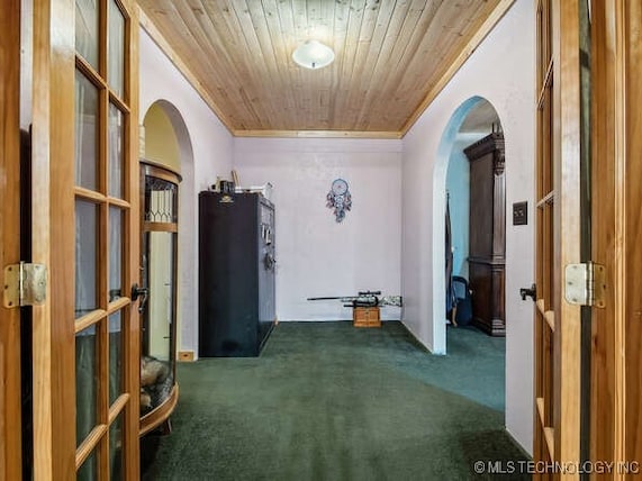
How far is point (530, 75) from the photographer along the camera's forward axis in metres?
1.86

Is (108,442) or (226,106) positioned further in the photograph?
(226,106)

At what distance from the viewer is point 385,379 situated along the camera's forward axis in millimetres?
2916

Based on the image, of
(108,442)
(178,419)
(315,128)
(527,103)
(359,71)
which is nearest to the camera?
(108,442)

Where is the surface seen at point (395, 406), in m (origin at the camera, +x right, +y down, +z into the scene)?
(0.50, 1.11, 2.45)

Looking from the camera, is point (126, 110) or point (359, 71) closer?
point (126, 110)

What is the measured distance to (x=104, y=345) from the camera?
1147 millimetres

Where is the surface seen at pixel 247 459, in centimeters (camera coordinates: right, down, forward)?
(-37, 112, 186)

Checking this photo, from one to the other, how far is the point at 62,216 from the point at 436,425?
2.21 m

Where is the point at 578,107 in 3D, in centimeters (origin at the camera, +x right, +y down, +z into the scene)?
(57, -29, 81)

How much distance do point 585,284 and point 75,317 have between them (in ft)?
4.17

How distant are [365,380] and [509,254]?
1481mm

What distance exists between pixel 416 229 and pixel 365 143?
1.51 metres

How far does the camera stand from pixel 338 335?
4222 millimetres

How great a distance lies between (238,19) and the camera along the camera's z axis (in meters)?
2.32

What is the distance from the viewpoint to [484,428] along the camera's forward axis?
2161 millimetres

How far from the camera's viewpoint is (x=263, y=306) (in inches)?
151

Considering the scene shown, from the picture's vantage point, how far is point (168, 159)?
3691mm

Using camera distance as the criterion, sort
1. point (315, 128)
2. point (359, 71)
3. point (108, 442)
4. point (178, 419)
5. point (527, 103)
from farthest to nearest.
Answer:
point (315, 128)
point (359, 71)
point (178, 419)
point (527, 103)
point (108, 442)

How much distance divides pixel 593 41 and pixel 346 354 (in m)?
3.17

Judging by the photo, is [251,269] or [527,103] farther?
[251,269]

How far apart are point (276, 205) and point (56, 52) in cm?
405

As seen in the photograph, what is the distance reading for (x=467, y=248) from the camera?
194 inches
